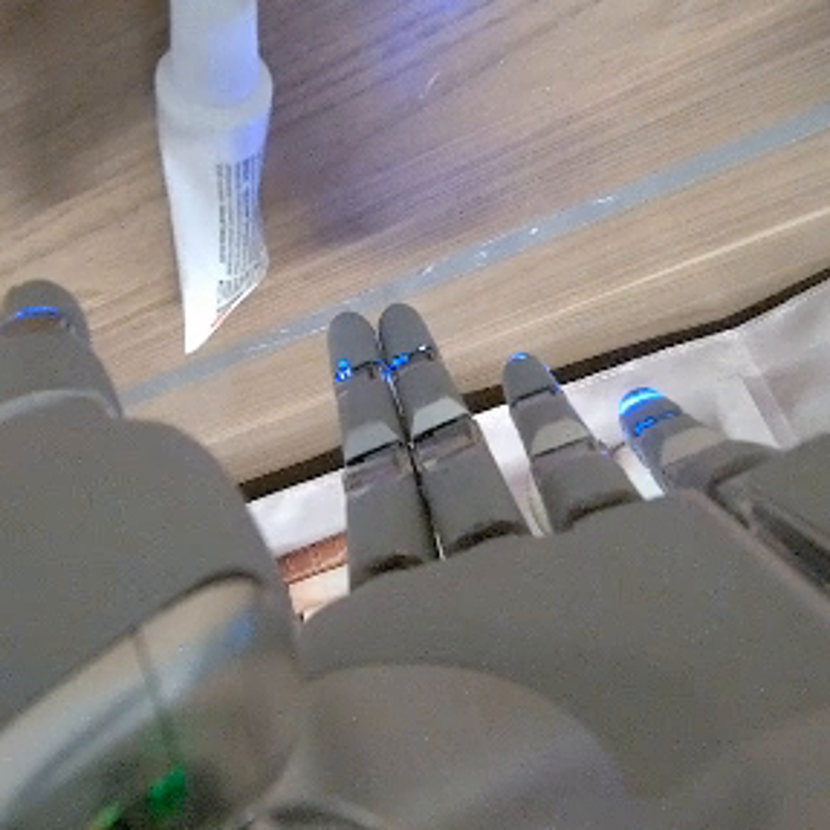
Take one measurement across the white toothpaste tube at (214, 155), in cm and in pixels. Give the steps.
Physical size: about 2.3 cm
Opposite edges: (164, 158), (265, 152)
Apparent size = sqrt((265 - 164)^2 + (158 - 152)^2) = 101 px
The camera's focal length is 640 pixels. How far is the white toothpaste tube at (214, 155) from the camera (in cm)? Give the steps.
Depth = focal length * physical size / apparent size = 640 * 2.3 / 101 = 14.6 cm
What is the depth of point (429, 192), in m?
0.212
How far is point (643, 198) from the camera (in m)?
0.254
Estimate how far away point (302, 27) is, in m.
0.143
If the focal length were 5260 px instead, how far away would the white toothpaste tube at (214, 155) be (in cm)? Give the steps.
Depth = focal length * physical size / apparent size = 5260 * 2.3 / 101 = 119.8 cm
